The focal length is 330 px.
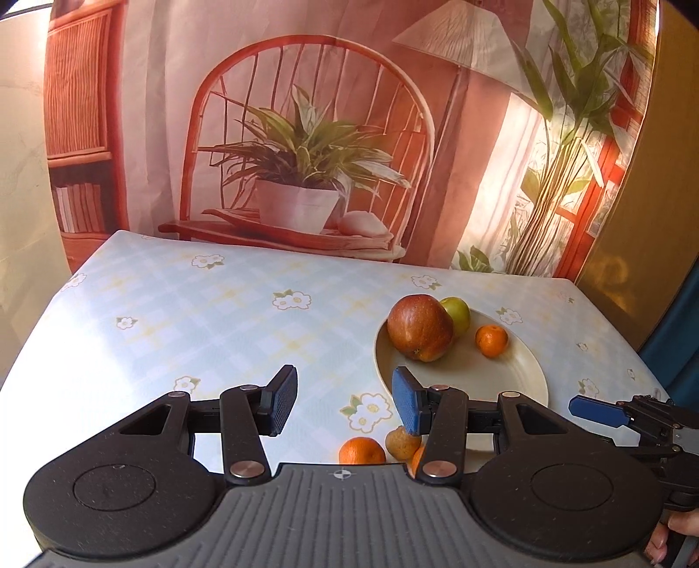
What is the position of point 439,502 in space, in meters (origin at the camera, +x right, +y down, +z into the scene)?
(0.018, 0.038, 0.050)

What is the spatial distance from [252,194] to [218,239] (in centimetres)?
11.1

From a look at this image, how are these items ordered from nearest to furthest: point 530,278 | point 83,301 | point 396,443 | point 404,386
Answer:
1. point 404,386
2. point 396,443
3. point 83,301
4. point 530,278

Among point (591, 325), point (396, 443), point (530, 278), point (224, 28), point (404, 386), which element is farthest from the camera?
point (530, 278)

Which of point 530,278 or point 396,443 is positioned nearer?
point 396,443

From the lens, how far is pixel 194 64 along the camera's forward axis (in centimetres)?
36.3

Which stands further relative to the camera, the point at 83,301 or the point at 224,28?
the point at 224,28

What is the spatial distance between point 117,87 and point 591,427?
828mm

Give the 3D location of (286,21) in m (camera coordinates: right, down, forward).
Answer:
(-0.081, -0.396, 0.339)

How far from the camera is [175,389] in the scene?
252mm

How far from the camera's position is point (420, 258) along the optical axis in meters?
0.64

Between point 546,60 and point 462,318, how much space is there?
0.50 metres

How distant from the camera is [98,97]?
35.1 cm

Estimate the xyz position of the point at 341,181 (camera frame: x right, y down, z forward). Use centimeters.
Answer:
(-0.2, -18.9, 51.3)

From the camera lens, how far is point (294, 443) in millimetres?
238

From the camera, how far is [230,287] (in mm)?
378

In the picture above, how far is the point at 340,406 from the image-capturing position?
274 mm

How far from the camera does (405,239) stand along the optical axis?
0.60m

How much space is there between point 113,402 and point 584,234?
2.985 ft

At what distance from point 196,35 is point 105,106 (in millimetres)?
195

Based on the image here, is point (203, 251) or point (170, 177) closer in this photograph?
point (203, 251)

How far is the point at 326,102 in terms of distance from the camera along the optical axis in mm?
431

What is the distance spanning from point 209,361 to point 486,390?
0.28 m
